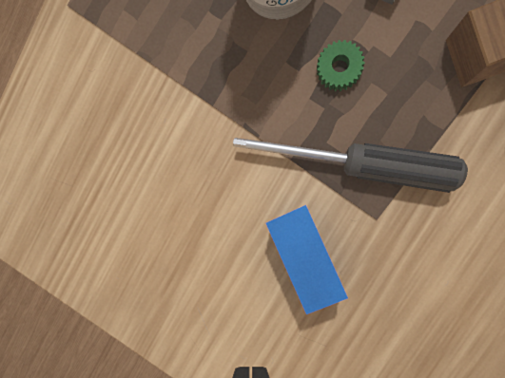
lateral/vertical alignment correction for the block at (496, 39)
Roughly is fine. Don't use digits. one hundred forty-three millimetres right; one hundred fourteen millimetres up
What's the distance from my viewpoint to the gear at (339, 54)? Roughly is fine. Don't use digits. two hundred thirty millimetres
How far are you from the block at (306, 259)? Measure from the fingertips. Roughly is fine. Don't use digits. ninety-two millimetres
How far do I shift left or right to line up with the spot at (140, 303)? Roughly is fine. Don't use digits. ninety-one millimetres left
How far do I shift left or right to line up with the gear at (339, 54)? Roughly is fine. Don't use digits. sixty-three millimetres right
